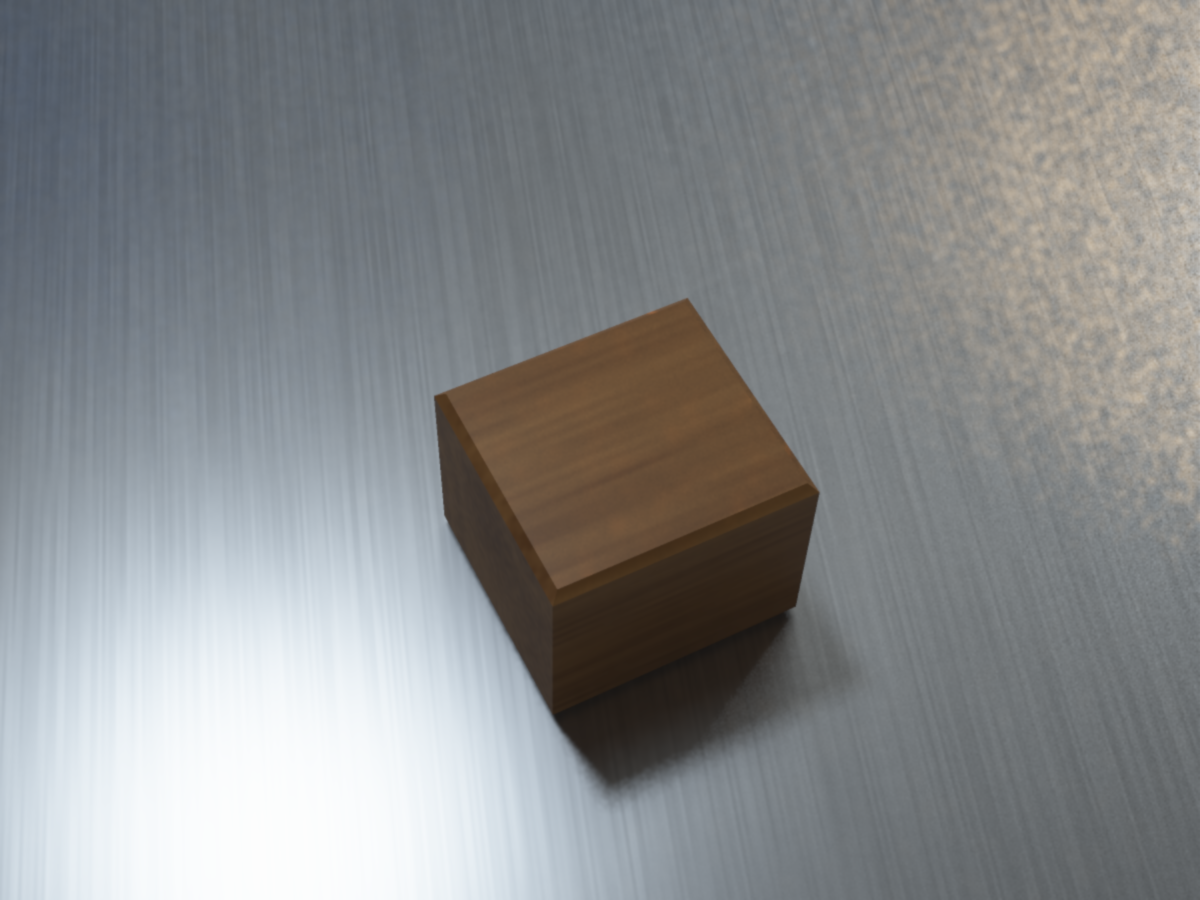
How far is the spot at pixel column 735, row 345 from me, looking through this camera? Roughly is fine. Tell me briefly.
That's 12 in.
The spot at pixel column 533, row 345 vs the block at column 623, row 501: is the first one nearer the camera?
no
Please estimate how far the spot at pixel column 38, row 252 lies from the block at column 623, row 501. Roughly is fine. Tell me briefly.
Roughly 5 in in a straight line.
Which of these two is further from the camera: the spot at pixel column 38, row 252, the spot at pixel column 654, row 625? Tell me briefly.
I'd go with the spot at pixel column 38, row 252.
Quick one: depth of the spot at pixel column 453, row 538? Roughly is fine. Tell me briefly.
12 in or so.
How far into the scene is the spot at pixel column 298, row 300, counting from the camera? Roughly is fine. Tell me briefly.
Looks like 13 in.
